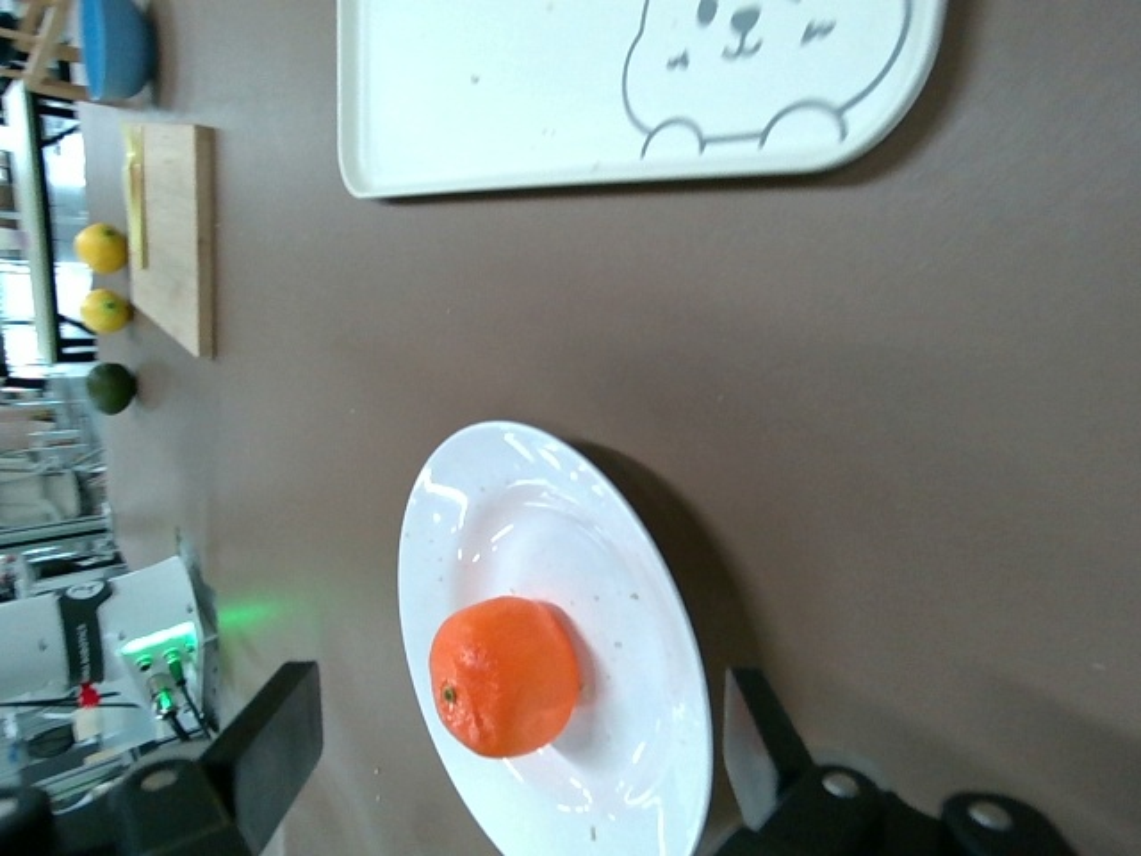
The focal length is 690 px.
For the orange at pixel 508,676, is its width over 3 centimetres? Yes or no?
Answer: yes
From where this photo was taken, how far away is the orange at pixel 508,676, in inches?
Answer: 12 inches
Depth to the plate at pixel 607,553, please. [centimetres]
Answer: 31 centimetres
